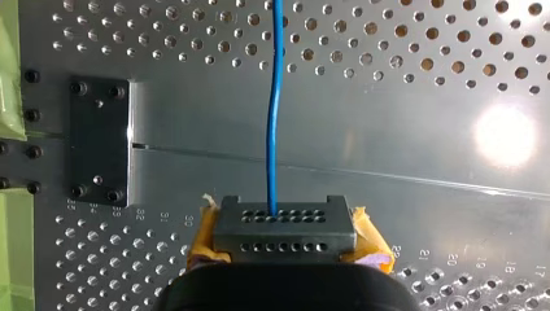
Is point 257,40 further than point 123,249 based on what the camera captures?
No

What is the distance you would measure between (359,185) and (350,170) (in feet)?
0.044

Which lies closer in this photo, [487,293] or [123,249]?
[487,293]

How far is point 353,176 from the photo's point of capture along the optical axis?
0.284 metres

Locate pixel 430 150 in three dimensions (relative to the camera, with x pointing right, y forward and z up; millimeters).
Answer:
(107, 273, 11)

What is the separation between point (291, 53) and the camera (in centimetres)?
27.4

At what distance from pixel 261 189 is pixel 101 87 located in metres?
0.142

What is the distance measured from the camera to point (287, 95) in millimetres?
280

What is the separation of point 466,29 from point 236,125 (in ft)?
0.549

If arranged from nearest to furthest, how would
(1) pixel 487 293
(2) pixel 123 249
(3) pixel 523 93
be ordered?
(3) pixel 523 93, (1) pixel 487 293, (2) pixel 123 249

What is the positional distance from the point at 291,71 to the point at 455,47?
0.362 ft

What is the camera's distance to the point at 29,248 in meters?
0.334

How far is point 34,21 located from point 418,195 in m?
0.314

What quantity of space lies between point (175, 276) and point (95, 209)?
8.5cm

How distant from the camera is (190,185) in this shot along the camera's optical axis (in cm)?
30.3

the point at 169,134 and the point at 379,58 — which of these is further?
the point at 169,134

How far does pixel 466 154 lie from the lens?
27.0 centimetres

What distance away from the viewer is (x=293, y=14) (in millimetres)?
269

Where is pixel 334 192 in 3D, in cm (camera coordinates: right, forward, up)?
(4.2, 28.8, -1.9)

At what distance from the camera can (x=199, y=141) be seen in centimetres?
29.5

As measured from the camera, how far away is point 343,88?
273mm

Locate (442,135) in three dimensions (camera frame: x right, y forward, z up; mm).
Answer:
(114, 270, 21)

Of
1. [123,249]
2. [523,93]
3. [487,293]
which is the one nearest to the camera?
[523,93]
